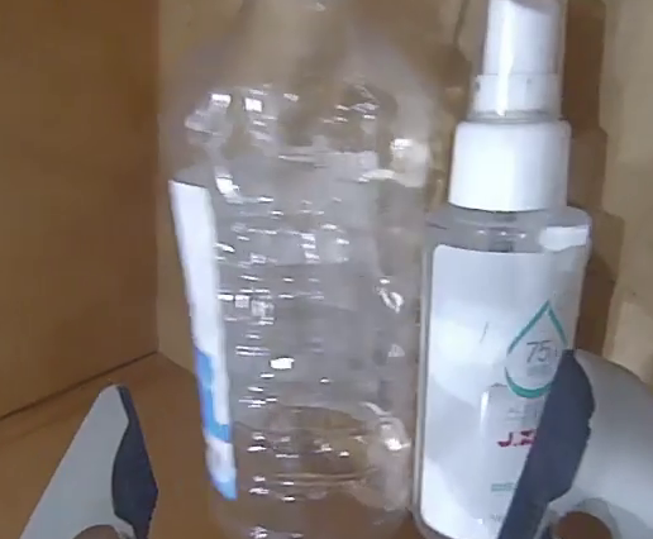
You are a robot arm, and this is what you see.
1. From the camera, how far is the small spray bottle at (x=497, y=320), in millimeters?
143 mm
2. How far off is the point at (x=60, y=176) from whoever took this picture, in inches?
9.1 in
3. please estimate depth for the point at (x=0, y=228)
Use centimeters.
21.9 cm
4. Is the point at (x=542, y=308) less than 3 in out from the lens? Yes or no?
no
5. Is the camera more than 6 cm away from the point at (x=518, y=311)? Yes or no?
yes
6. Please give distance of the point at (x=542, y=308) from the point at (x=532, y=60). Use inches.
2.1 in
